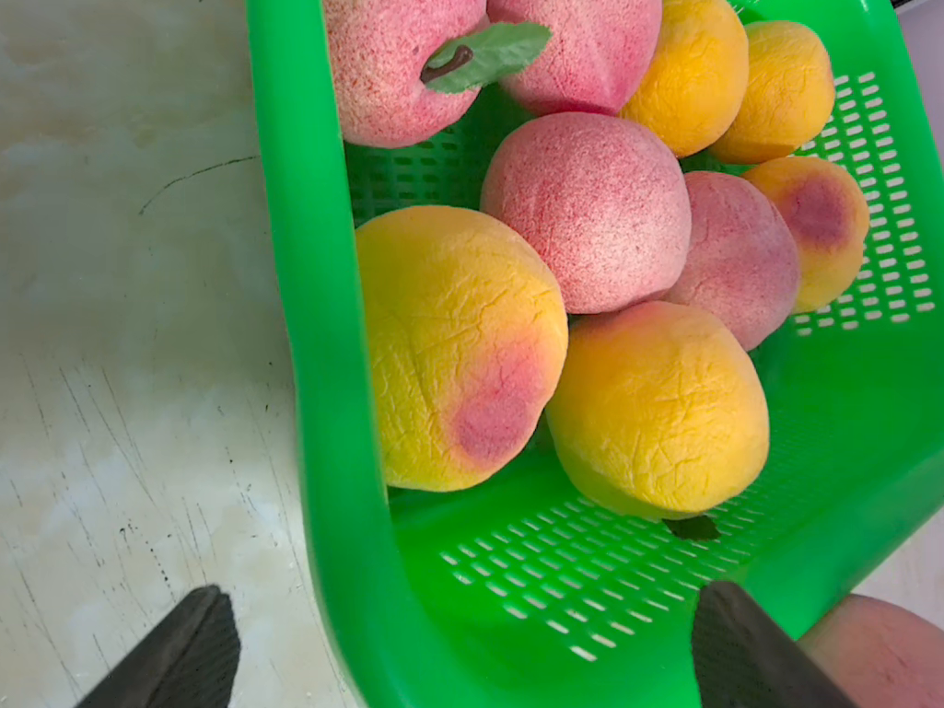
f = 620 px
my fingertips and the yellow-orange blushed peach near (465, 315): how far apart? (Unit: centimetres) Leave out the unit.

6.7

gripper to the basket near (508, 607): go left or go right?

right

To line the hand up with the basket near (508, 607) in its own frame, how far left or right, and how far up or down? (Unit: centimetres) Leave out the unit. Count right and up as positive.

(1.4, -5.7)

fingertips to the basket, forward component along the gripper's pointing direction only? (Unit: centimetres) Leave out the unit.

4.5

